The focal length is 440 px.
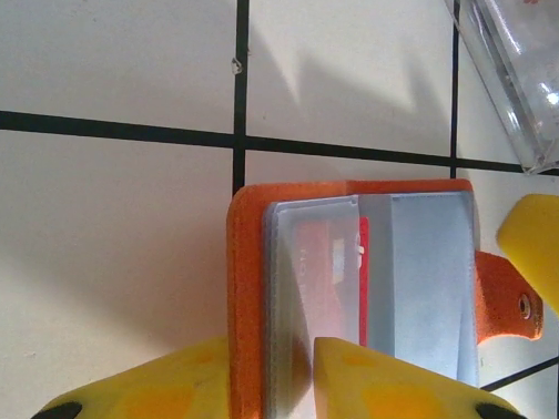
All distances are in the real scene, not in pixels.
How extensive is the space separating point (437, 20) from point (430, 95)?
0.030 meters

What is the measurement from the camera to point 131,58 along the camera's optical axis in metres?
0.105

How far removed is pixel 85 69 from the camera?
0.325 ft

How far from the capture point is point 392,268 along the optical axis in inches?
5.80

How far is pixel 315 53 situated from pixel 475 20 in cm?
8.5

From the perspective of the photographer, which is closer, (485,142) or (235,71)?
(235,71)

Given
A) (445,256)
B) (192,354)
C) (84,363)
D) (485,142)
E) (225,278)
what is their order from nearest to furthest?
(192,354)
(84,363)
(225,278)
(445,256)
(485,142)

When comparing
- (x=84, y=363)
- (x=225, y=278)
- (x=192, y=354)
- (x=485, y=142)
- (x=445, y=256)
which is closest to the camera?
(x=192, y=354)

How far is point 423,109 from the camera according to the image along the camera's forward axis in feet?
0.549

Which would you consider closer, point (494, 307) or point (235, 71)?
point (235, 71)

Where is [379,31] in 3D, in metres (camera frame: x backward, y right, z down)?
(-0.152, 0.035, -0.062)

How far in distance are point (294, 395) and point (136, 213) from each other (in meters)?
0.056

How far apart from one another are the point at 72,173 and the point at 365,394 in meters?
0.077

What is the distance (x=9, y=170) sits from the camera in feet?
0.300

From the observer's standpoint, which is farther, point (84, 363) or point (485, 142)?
point (485, 142)

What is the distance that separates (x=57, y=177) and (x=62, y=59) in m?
0.027

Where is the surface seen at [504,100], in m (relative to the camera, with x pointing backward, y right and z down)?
(-0.193, 0.099, -0.048)

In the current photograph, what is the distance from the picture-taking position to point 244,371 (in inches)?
3.22

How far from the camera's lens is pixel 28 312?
0.095 metres

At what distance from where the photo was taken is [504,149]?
0.660 feet

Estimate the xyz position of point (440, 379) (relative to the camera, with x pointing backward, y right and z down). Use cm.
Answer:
(-7.2, 2.6, 2.8)

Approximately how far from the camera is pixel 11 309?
0.093 meters

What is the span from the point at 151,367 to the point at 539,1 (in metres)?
0.188
